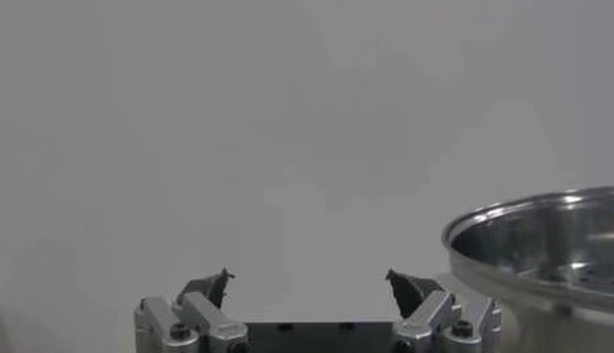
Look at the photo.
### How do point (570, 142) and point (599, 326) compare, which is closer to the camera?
Point (599, 326)

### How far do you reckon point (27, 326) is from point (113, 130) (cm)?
About 33.5 cm

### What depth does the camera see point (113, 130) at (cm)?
About 60.8 cm

